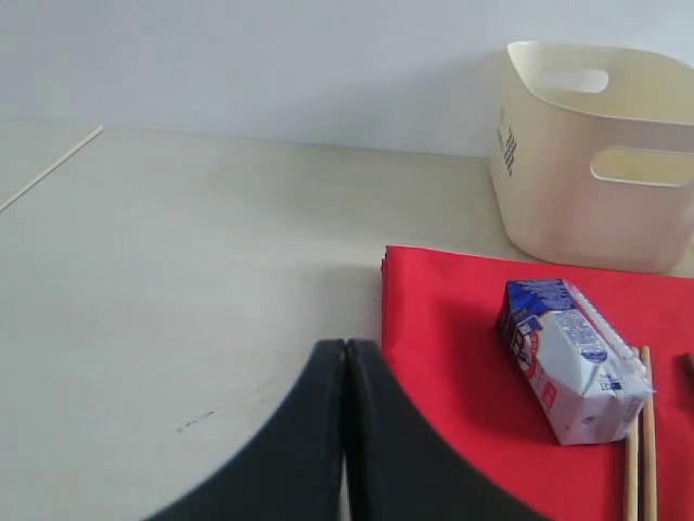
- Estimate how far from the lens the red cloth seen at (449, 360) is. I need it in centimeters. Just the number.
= 36.6
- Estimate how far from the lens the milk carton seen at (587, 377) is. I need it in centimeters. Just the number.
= 30.4
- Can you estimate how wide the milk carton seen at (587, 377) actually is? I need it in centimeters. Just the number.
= 6.0
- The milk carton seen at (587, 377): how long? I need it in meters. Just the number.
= 0.110
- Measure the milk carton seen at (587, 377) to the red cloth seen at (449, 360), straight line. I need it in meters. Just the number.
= 0.090
